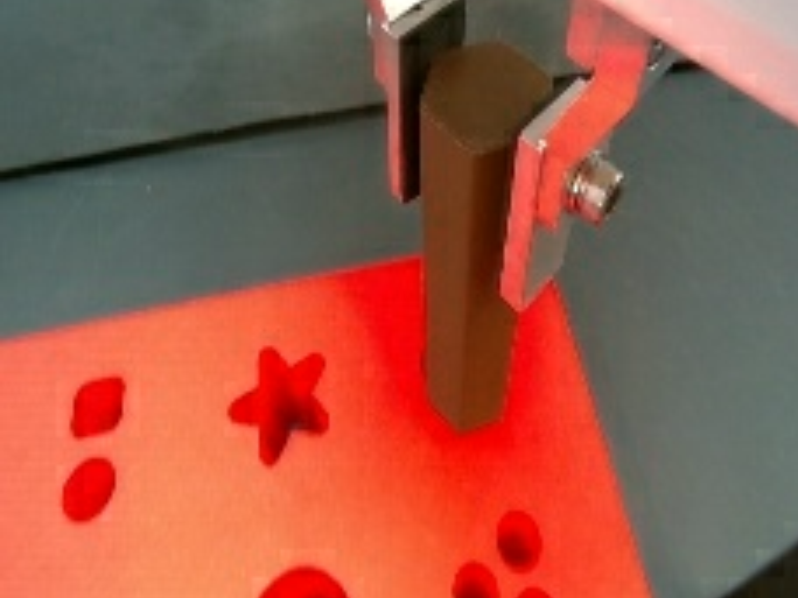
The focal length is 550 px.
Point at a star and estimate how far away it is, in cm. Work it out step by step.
Position in the image: (285, 400)
Endpoints: (232, 405), (320, 405)
Size in the image = 320 - 232 = 88 px
True size: about 3.3 cm
Distance = focal length * true size / size in the image = 550 * 3.3 / 88 = 20.6 cm
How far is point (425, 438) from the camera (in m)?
0.201
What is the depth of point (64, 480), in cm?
19.2
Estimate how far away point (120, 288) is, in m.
0.288
